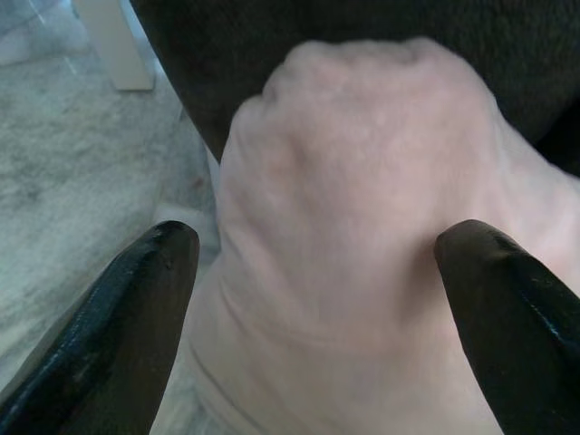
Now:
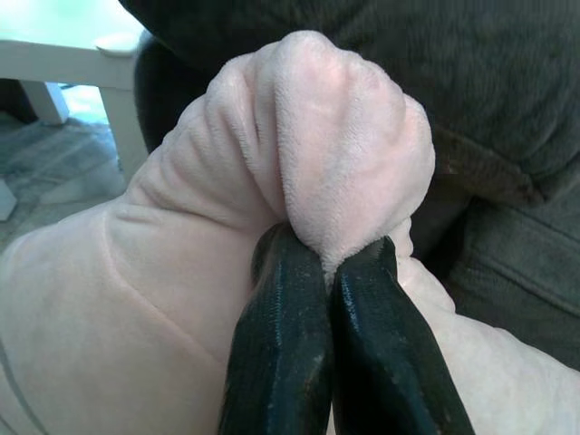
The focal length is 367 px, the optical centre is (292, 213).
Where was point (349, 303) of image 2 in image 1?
on the gripper
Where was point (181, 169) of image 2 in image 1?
moved
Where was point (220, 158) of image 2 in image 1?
moved
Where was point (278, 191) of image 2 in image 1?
moved
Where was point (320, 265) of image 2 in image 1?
moved
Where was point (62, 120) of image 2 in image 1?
out of view
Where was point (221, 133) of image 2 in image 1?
moved
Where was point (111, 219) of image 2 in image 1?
moved
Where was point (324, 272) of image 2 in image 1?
moved
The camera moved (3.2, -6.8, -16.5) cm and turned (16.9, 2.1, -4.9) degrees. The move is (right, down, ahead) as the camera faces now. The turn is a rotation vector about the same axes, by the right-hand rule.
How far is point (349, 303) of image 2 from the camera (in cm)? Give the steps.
Same point in image 1: it moves with the camera, so can't triangulate
Estimated depth ≈ 6.3 cm
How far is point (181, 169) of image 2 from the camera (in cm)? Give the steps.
Same point in image 1: it moved, so can't triangulate
Estimated depth ≈ 11.0 cm
